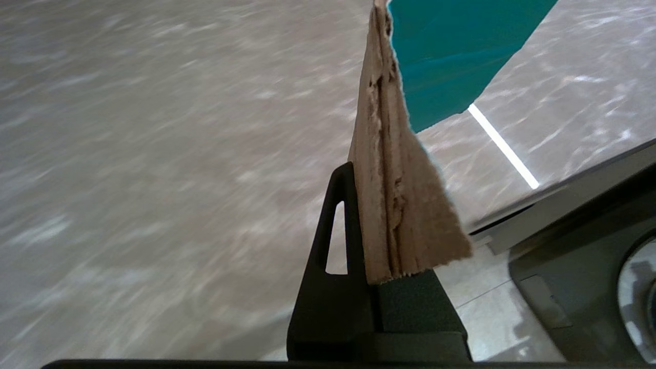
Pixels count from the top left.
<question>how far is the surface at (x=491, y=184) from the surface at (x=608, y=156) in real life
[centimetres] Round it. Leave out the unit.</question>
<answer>14</answer>
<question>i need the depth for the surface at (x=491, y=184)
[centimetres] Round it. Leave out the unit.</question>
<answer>34</answer>
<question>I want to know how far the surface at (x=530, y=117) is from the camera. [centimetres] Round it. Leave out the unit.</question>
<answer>38</answer>
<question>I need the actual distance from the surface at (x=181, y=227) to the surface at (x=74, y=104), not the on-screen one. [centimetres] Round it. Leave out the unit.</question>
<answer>22</answer>
